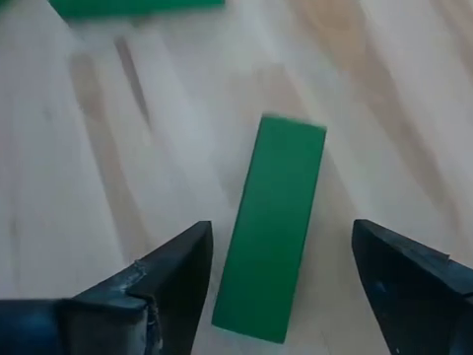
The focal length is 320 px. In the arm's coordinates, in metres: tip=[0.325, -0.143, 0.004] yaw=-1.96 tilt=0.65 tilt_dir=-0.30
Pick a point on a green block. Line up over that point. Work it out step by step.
Green block: at (273, 226)
Going straight down, the gripper lands at: (287, 236)
Offset right in the picture ≈ -0.004 m
Offset up in the picture ≈ 0.003 m
Picture right, in the arm's axes = (cos(yaw), sin(yaw)) = (cos(-1.96), sin(-1.96)) = (-0.379, -0.925)
Picture up, in the arm's axes = (-sin(yaw), cos(yaw)) = (0.925, -0.379)
Move = offset right * picture right + offset up * picture up = -0.004 * (-0.379, -0.925) + 0.003 * (0.925, -0.379) = (0.004, 0.003) m
Goal = tip + move = (0.325, -0.143) + (0.004, 0.003) = (0.329, -0.140) m
Distance to move = sqrt(0.004^2 + 0.003^2) = 0.005 m
Lined up already (within 0.02 m)? 0.005 < 0.02, so yes
